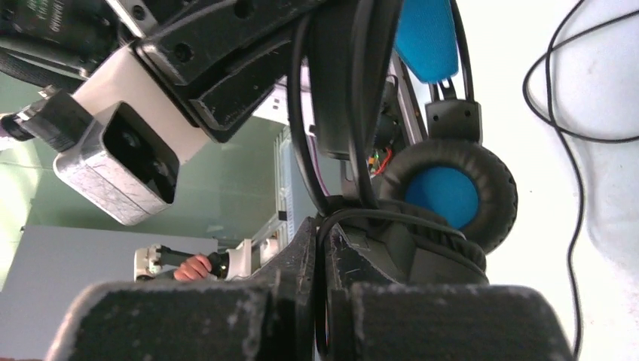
* **the ear cup at (x=462, y=247) sideways distance from gripper (cm; count right as positive):** 7.2
* **the earcup at (x=440, y=167) sideways correction (cm; count right as positive):** 9.0
* **TCP approach distance the earcup at (x=440, y=167) (cm):** 8.2
* **the blue padding at (x=442, y=191) left/right from fingers (cm; use signs: + is right):** 9.1
* **the blue padding at (x=442, y=191) forward offset from the gripper tips along the approach axis (cm):** 6.7
